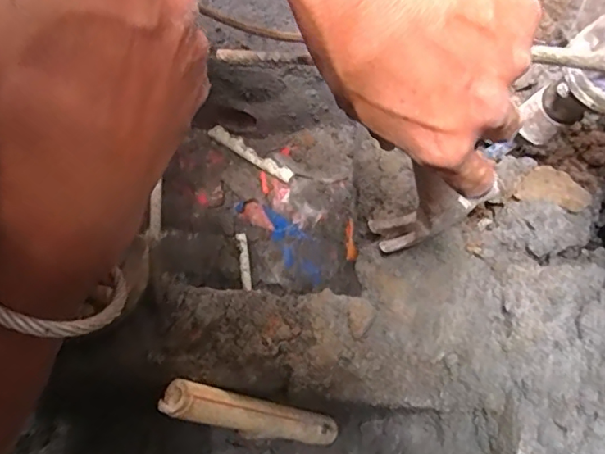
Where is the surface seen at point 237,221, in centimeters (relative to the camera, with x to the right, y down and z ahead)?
(-11.6, -1.0, 94.0)

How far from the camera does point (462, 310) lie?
47.2cm

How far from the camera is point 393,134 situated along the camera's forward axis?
223mm

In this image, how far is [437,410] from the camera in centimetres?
49.2

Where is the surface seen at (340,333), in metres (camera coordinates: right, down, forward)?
(0.035, 0.099, 0.485)

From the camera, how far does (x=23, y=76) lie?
0.15 m

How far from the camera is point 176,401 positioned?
458mm

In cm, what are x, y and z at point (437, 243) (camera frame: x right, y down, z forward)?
(13.0, 1.6, 50.7)

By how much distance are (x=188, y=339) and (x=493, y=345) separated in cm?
27.5

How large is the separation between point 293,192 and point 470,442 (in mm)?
554

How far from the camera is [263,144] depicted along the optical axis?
3.297 ft

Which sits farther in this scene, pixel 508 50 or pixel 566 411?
pixel 566 411

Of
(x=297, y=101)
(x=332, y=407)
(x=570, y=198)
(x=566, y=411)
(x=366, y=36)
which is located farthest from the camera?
(x=297, y=101)

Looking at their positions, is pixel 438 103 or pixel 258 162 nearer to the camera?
pixel 438 103

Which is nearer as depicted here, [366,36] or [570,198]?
[366,36]

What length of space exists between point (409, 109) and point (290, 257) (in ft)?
2.27

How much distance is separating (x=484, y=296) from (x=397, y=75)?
13.06 inches

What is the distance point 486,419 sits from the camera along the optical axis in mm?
470

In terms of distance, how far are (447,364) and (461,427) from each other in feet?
0.27

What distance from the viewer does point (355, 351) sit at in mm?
477

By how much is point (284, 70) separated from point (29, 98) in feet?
2.31

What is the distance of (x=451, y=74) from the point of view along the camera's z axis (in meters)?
0.20

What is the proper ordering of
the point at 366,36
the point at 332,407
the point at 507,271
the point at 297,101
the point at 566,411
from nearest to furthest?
the point at 366,36
the point at 566,411
the point at 507,271
the point at 332,407
the point at 297,101
